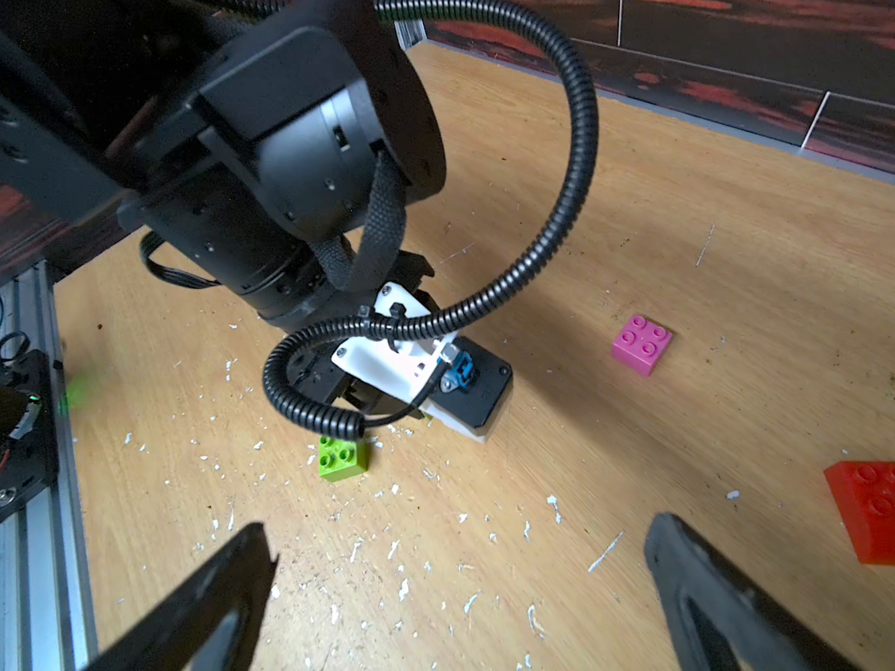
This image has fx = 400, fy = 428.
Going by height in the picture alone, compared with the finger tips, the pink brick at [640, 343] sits higher.
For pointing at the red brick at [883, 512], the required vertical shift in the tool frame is down.
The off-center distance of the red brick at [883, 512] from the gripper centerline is 23.0cm to the right.
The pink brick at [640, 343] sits 25.0cm from the gripper's fingertips.
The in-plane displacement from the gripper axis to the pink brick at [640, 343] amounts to 14.1cm to the right and 6.4cm down.
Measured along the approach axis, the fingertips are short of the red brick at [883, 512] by 8.4cm.
